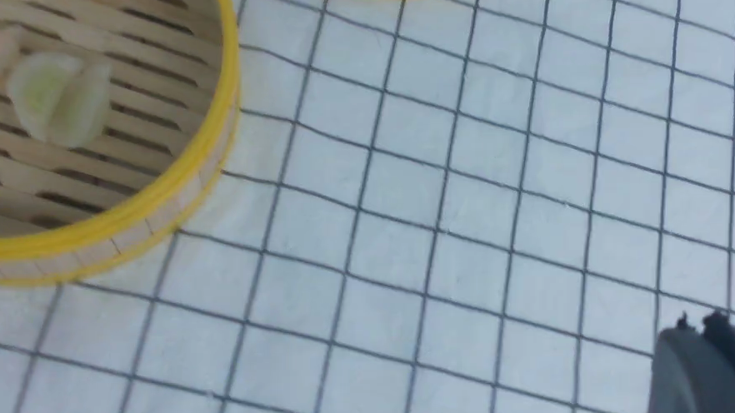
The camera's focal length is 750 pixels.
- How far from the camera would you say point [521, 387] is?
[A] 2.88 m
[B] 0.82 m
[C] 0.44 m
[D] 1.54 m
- C
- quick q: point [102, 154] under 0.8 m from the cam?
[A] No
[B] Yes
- B
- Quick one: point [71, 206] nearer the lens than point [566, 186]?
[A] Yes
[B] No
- A
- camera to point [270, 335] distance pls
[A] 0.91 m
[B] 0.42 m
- B
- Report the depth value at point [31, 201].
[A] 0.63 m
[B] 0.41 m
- B
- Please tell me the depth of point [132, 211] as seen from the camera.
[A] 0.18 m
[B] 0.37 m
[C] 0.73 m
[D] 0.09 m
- B
